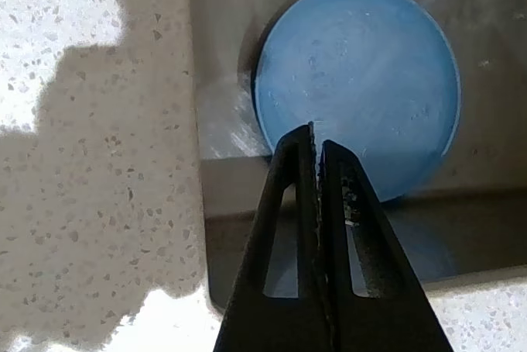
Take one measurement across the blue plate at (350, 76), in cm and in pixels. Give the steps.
Physical size ≈ 19.8 cm
Edge pixels: (268, 38), (456, 127)
Apparent size = √((456 - 268)² + (127 - 38)²) = 208 px
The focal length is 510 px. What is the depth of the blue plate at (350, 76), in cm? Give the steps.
Depth = focal length × physical size / apparent size = 510 × 19.8 / 208 = 48.5 cm
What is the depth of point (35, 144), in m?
0.211
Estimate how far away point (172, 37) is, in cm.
22.5
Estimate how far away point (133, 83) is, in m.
0.221
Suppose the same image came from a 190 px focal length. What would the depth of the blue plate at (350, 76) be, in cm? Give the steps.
Depth = focal length × physical size / apparent size = 190 × 19.8 / 208 = 18.1 cm
